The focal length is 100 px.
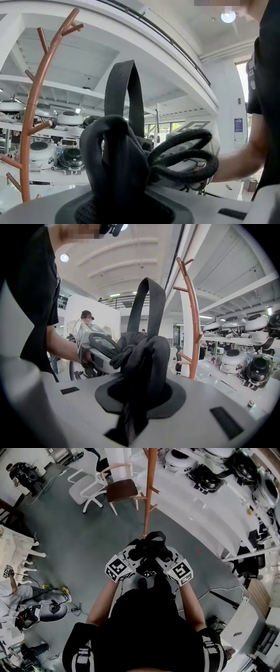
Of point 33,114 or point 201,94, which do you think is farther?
point 201,94

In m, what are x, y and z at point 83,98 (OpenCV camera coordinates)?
(-0.686, -0.184, 1.144)

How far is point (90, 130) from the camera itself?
0.072 meters

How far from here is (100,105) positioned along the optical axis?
1412 mm

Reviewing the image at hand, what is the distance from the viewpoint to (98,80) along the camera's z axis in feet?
8.498

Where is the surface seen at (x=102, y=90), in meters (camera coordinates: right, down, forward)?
(-1.008, -0.612, 2.716)

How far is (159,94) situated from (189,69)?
1439 millimetres

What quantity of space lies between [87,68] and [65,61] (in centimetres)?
53.0

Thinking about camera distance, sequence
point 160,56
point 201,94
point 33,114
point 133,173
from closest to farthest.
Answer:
point 133,173, point 33,114, point 160,56, point 201,94

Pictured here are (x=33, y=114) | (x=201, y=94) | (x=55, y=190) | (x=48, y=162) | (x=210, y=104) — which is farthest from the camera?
(x=210, y=104)

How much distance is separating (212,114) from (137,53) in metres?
3.642

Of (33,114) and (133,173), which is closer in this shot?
(133,173)

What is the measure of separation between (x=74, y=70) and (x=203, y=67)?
4.771m

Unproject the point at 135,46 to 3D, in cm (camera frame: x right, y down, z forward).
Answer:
(-4.4, -92.4, 135.2)

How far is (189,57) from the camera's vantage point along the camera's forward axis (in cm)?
288.8

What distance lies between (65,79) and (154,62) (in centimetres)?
246.1

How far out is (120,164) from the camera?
7.5cm

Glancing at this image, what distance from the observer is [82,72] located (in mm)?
2231

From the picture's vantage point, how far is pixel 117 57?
1.669 m

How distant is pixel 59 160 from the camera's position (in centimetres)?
83.6

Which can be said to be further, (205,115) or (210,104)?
(205,115)

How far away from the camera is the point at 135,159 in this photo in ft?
0.260

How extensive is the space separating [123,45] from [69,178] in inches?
69.22
